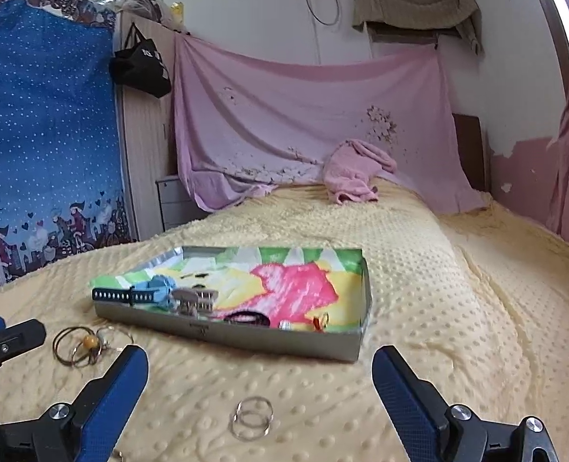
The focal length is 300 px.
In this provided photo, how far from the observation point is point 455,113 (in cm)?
149.1

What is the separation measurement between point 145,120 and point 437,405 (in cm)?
176.3

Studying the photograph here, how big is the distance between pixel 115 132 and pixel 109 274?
1.038 metres

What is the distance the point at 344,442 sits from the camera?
16.7 centimetres

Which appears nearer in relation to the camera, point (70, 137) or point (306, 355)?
point (306, 355)

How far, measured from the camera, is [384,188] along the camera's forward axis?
4.035ft

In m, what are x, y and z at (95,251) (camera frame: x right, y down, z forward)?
(-0.444, 0.037, 0.608)

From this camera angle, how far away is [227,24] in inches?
68.03

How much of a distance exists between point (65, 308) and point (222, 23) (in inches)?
83.66

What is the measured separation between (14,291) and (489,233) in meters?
1.316

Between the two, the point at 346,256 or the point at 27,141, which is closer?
the point at 346,256

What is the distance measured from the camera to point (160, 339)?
0.951 feet

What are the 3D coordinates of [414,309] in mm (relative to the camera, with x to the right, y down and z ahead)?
(171, 96, 355)

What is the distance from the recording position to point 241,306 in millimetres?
384

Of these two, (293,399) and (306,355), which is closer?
(293,399)

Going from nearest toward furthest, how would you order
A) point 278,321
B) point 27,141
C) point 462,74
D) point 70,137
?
point 278,321 → point 27,141 → point 70,137 → point 462,74

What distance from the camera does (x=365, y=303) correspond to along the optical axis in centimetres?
34.1

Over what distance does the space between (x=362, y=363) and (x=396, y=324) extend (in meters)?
0.090

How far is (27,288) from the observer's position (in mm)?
371

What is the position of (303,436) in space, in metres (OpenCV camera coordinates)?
(0.017, 0.142, 0.174)

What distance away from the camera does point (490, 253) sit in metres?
0.714

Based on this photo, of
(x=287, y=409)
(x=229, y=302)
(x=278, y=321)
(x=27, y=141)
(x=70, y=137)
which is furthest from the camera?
(x=70, y=137)

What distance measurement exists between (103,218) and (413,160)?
5.278 ft
